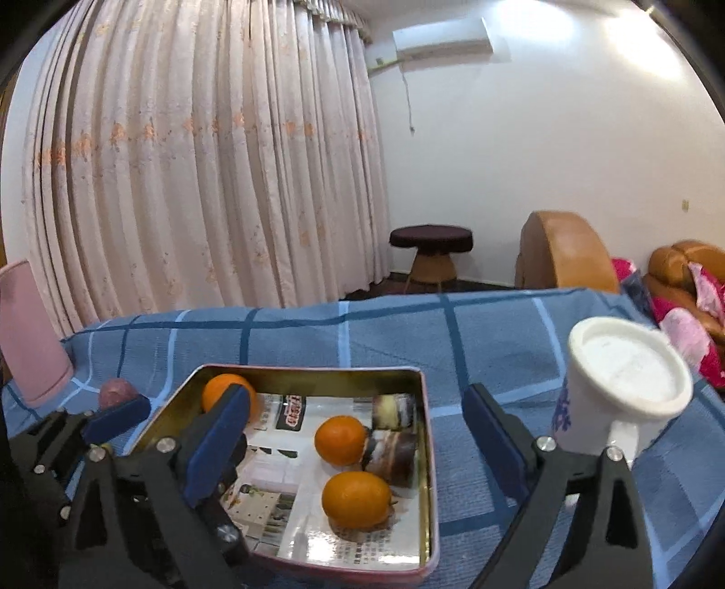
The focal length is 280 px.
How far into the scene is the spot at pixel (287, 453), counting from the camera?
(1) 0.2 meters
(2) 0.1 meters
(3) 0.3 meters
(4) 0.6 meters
(1)
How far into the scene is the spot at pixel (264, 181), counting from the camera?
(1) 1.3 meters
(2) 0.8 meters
(1)
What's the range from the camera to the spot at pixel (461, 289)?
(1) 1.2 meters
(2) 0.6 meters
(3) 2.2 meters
(3)
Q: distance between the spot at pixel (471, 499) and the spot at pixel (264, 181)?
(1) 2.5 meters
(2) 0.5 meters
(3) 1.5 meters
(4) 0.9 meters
(3)
